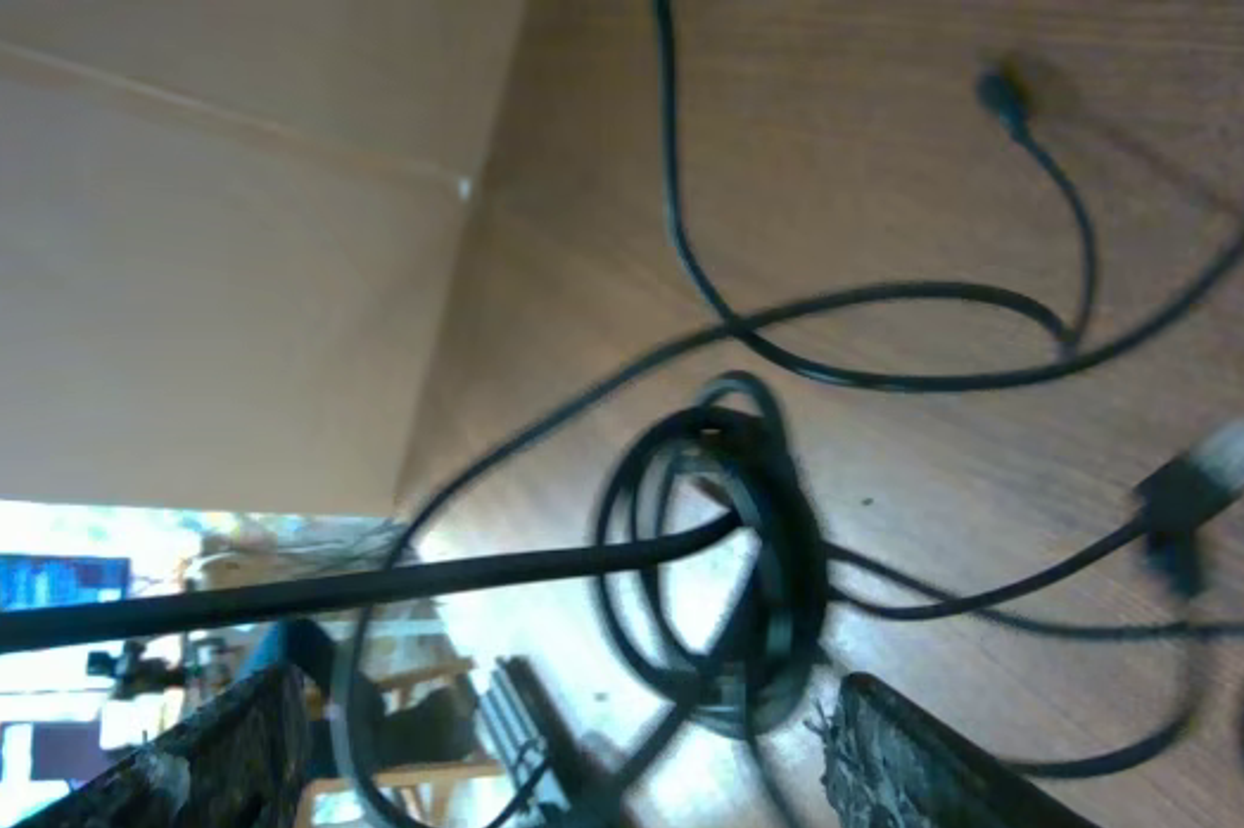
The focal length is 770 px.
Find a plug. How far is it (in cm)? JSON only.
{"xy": [1202, 482], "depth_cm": 25.5}
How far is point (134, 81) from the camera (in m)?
0.644
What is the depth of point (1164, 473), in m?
0.264
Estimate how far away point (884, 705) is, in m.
0.080
